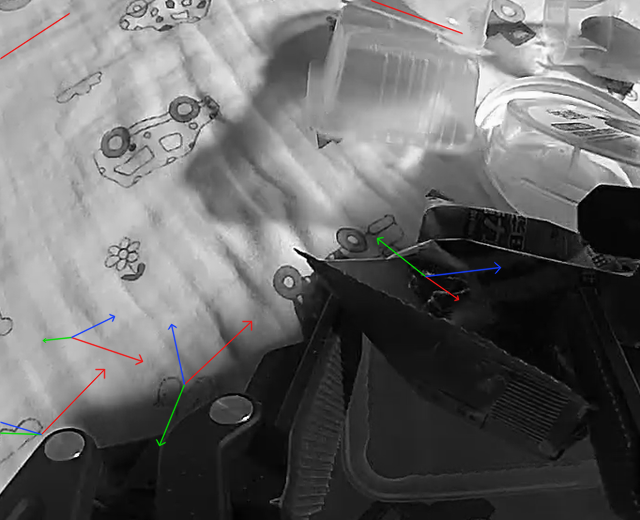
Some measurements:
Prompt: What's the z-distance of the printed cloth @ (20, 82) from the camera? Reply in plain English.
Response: The distance from the camera to the printed cloth @ (20, 82) is 8.2 inches.

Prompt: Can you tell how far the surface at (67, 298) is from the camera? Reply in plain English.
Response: The distance between the lens and the surface at (67, 298) is 6.7 inches.

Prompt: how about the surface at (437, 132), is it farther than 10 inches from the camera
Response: no

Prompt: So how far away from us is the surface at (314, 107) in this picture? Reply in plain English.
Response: The surface at (314, 107) has a depth from the camera of 8.7 inches.

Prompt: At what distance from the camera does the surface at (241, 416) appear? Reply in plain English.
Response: The camera depth at the surface at (241, 416) is 3.3 inches.

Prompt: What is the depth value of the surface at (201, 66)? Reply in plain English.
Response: Measured from the camera, the surface at (201, 66) is 8.9 inches away.

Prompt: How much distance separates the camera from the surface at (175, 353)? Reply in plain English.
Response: The distance between the lens and the surface at (175, 353) is 6.6 inches.

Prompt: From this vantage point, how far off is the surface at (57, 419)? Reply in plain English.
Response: The image puts the surface at (57, 419) at a depth of 6.0 inches.

